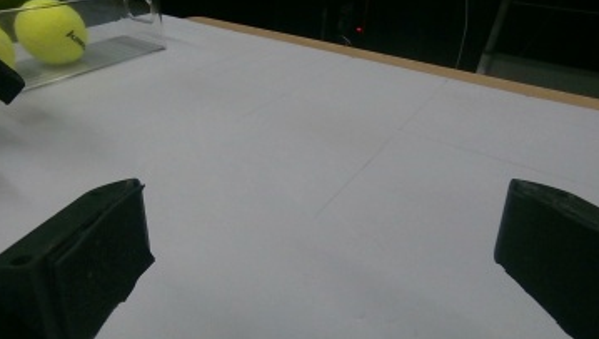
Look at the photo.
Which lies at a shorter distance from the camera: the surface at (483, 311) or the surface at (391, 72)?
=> The surface at (483, 311) is closer.
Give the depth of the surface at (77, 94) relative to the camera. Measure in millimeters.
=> Estimated at 347 mm.
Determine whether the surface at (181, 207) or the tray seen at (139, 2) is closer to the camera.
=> The surface at (181, 207).
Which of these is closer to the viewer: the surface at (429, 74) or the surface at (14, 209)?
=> The closer one is the surface at (14, 209).
